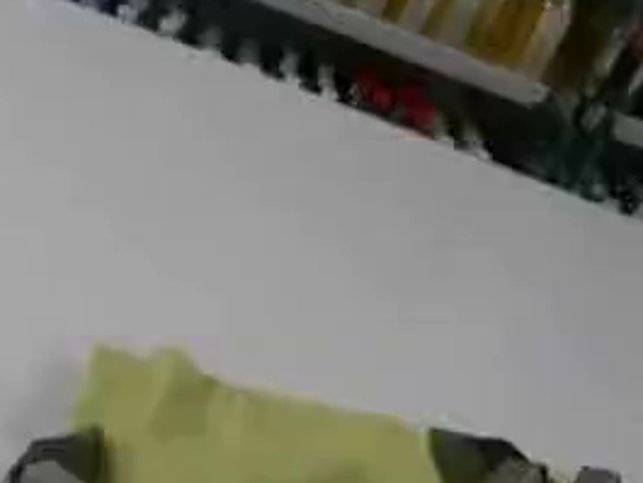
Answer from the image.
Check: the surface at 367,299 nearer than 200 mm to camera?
no
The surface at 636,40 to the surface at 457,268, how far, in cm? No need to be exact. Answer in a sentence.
distance from the surface at 636,40 to the surface at 457,268 is roughly 93 cm
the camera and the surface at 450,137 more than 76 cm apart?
yes
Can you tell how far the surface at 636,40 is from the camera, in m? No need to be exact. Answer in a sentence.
The depth of the surface at 636,40 is 1.26 m.
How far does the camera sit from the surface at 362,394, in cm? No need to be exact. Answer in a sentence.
The camera is separated from the surface at 362,394 by 33 cm.
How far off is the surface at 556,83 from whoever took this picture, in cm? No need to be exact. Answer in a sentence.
Along the camera's viewing axis, the surface at 556,83 is 138 cm out.
